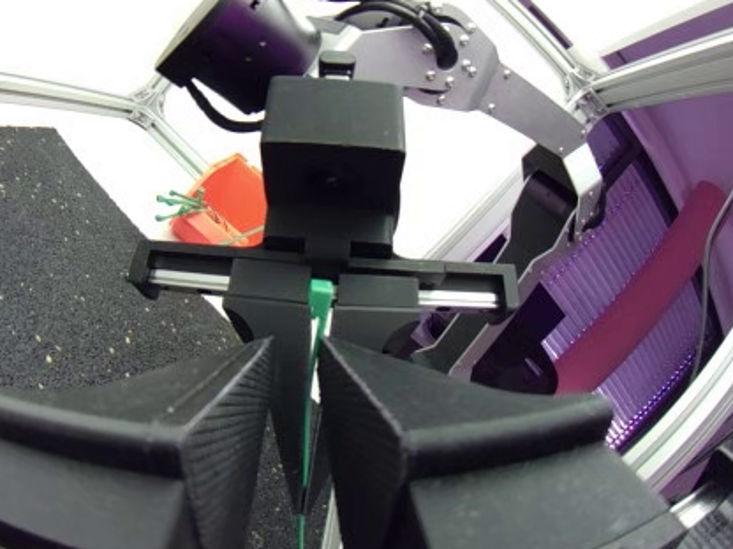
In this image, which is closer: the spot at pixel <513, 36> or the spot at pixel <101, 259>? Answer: The spot at pixel <101, 259> sits closer.
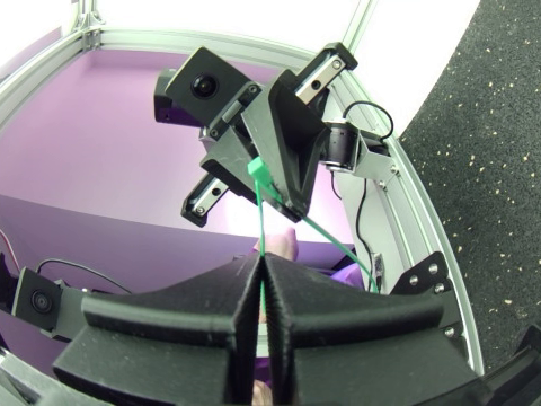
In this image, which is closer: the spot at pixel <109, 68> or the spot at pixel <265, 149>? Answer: The spot at pixel <265, 149> sits closer.
